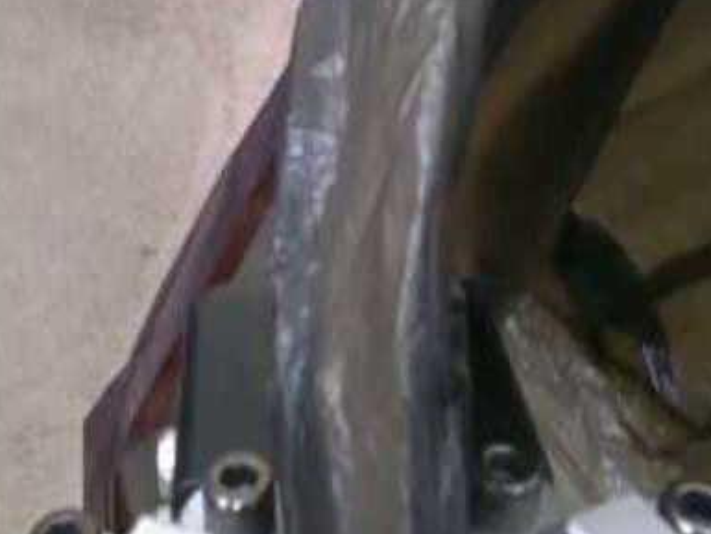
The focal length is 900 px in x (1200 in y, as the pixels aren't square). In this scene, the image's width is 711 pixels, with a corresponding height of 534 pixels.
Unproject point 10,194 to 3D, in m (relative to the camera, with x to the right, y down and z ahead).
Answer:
(-0.209, -0.033, 0.527)

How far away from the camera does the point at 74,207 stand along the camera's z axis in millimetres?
532

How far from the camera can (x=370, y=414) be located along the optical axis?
3.95 inches

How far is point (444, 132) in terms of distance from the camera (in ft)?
0.343

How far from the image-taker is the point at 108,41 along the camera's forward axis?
0.612 meters

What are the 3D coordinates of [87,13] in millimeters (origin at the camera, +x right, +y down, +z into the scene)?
(-190, -135, 621)

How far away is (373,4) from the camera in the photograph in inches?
4.78

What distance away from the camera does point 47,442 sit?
0.453 meters

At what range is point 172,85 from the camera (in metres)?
0.603

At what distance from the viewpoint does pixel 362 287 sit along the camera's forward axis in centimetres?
10.4

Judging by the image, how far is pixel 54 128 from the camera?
22.13 inches
